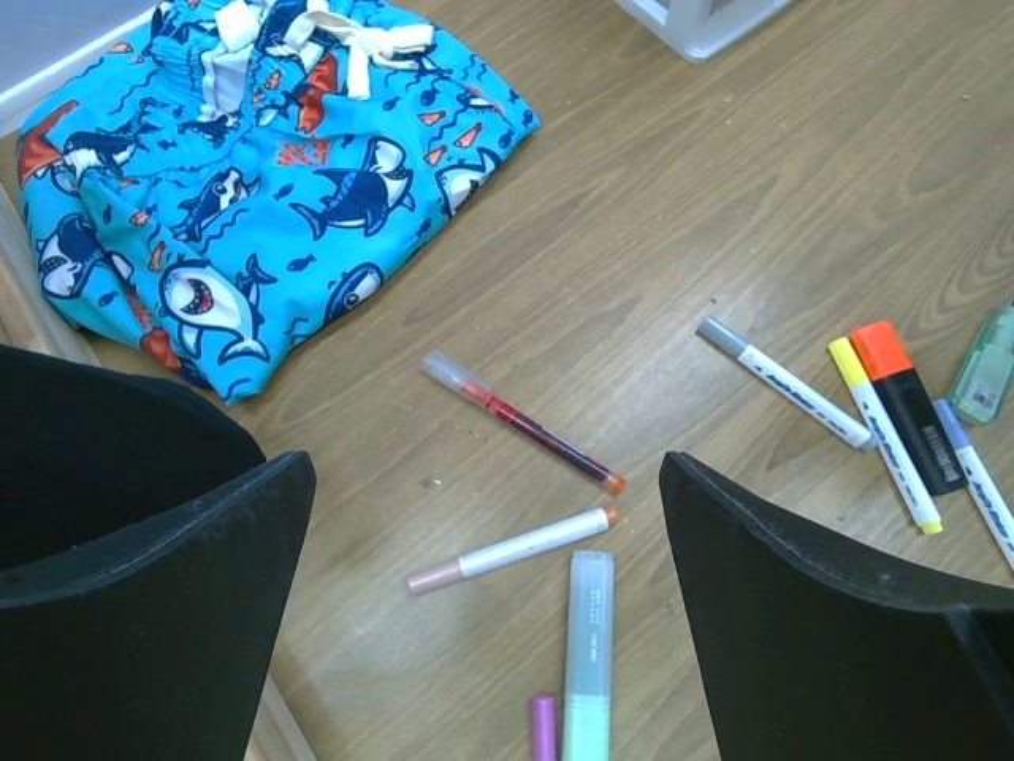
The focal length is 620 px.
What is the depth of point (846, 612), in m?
0.068
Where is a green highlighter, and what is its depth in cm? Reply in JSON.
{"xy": [587, 650], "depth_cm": 32.4}
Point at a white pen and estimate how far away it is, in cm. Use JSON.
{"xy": [507, 549], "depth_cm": 34.8}
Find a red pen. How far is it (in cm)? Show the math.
Position in the image: (523, 419)
Edges: (424, 357), (622, 489)
Apparent size = √((622 − 424)² + (489 − 357)²) = 238 px
Actual size ≈ 14.2 cm
Distance = focal length × actual size / apparent size = 620 × 14.2 / 238 = 37.0 cm
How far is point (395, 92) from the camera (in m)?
0.393
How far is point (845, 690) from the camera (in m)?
0.069
